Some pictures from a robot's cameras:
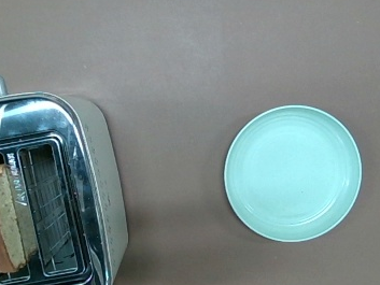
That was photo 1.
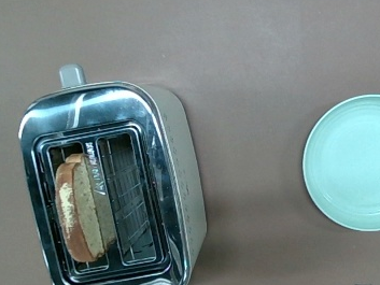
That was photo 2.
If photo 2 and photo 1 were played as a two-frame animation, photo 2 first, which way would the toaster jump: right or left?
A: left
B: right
A

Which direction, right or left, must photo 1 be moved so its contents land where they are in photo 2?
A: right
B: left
A

